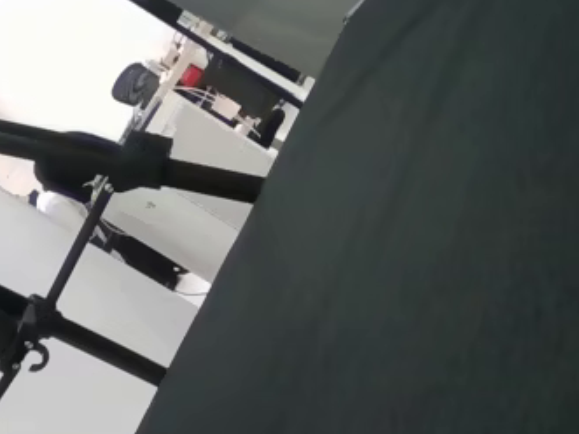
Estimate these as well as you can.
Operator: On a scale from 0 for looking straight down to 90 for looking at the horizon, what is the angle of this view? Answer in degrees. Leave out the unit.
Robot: 80
